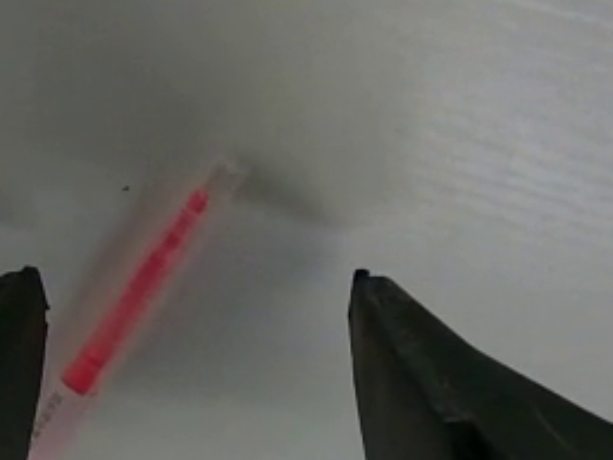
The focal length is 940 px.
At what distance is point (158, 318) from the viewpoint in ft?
0.563

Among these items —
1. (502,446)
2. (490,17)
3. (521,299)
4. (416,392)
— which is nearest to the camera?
(502,446)

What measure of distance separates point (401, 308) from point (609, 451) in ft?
0.158

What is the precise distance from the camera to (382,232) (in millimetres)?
165

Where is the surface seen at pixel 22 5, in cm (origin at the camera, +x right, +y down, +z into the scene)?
(-4.4, -3.4, 13.9)

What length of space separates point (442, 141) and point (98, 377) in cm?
7.8

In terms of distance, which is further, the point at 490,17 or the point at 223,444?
the point at 223,444

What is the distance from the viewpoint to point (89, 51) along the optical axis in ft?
0.472

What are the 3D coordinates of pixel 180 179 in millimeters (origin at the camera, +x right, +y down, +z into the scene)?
(-21, -8, 157)

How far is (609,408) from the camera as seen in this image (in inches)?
7.51

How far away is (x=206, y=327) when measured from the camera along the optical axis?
0.173 m

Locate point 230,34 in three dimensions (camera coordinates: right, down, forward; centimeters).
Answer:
(-1.2, -3.1, 14.4)

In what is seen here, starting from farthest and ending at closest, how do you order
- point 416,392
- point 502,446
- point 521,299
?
point 521,299, point 416,392, point 502,446

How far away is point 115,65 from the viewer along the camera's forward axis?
0.477 feet

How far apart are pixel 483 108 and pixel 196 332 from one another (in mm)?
66

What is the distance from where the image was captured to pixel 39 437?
0.185 m

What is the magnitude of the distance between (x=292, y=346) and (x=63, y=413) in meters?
0.047

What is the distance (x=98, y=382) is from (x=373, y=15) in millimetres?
87

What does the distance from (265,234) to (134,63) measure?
3.8cm

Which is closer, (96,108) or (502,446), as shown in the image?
(502,446)

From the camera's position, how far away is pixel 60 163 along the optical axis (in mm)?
154

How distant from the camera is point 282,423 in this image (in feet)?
0.614

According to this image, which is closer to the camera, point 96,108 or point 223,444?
point 96,108
